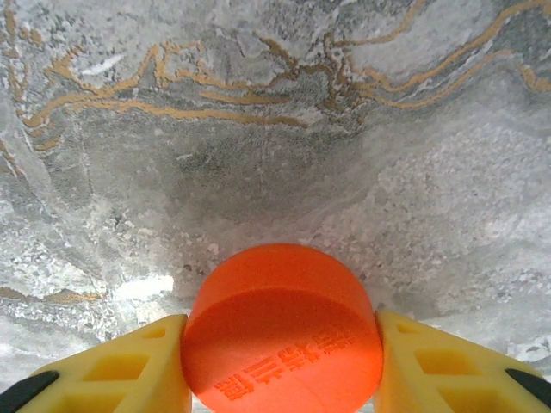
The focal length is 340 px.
| camera-to-orange cap at pixel x=284, y=330 distance | 8 cm |
| viewer distance to the surface at x=435, y=151 | 8 cm |
| spatial distance the orange cap at pixel x=284, y=330 to the surface at x=24, y=204 | 8 cm |
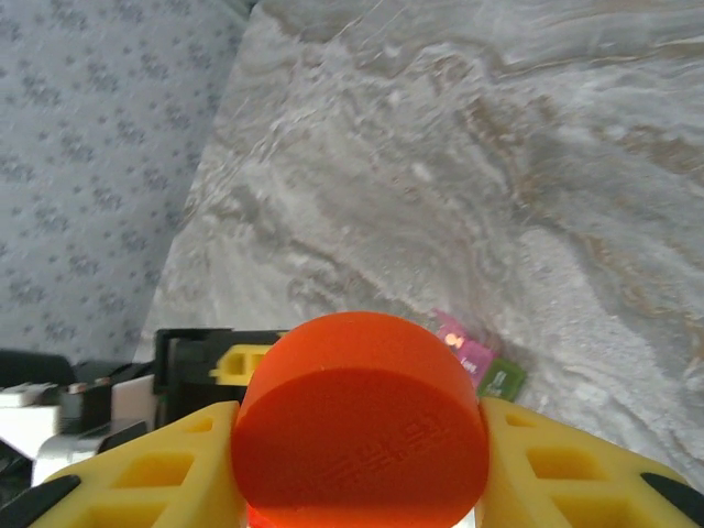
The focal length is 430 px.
| camera-to-orange cap at pixel x=358, y=422 distance | 8 cm |
| viewer distance to the surface at x=396, y=128 | 51 cm |
| spatial distance the surface at x=322, y=377 to the surface at x=519, y=322 | 35 cm |
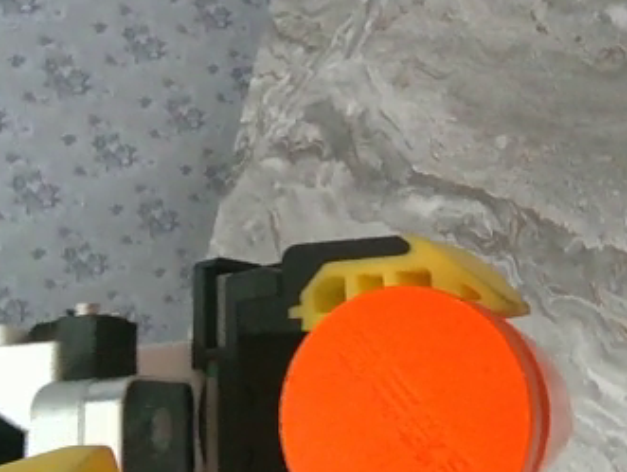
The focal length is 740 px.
| camera-to-surface at x=298, y=253 distance | 22 cm |
| viewer distance to the surface at x=175, y=277 | 85 cm |
| spatial distance the surface at x=461, y=146 to the bottle at pixel x=410, y=404 | 41 cm |
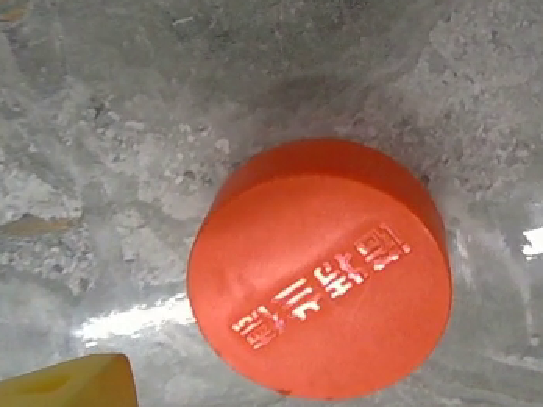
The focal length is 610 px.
| camera-to-orange cap at pixel x=317, y=267 distance | 11 cm |
| viewer distance to the surface at x=172, y=270 | 14 cm |
| spatial distance the surface at x=523, y=328 to the orange cap at pixel x=317, y=267 | 5 cm |
